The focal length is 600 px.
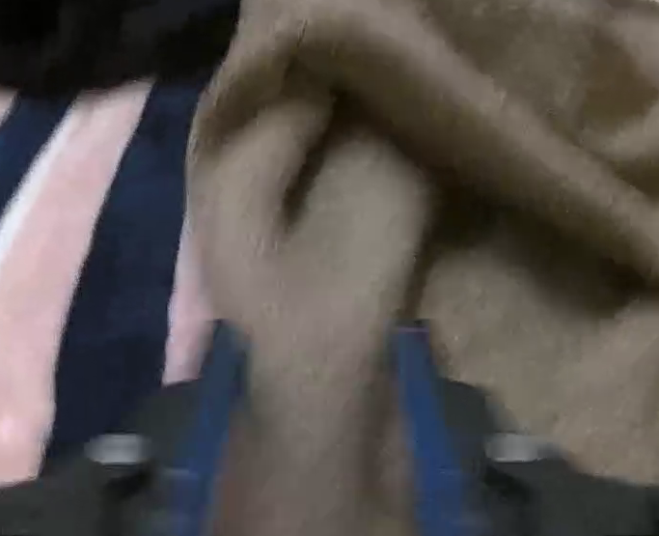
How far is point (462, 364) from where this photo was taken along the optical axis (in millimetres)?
173

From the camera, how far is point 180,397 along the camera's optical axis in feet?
0.313

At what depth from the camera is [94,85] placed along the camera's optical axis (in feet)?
0.891

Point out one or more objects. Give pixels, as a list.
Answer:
- brown sweater (563,147)

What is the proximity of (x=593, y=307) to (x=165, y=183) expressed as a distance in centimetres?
16.9

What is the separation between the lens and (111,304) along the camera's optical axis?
0.185m

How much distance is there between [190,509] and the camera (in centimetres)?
7.1

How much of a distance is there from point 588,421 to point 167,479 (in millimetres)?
122

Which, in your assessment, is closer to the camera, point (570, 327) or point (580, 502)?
point (580, 502)

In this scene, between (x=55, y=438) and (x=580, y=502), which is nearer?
(x=580, y=502)

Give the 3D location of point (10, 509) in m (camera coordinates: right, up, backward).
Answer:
(-0.042, -0.034, -0.067)

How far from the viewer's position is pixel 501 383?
16.7cm

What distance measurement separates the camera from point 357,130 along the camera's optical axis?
0.631 ft

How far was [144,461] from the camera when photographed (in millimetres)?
77

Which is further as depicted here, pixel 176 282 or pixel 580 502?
pixel 176 282

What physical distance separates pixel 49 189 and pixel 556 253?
0.640ft

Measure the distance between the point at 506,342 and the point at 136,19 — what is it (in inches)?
9.05

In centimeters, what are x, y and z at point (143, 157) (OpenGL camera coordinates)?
(-8.0, 4.6, -24.1)
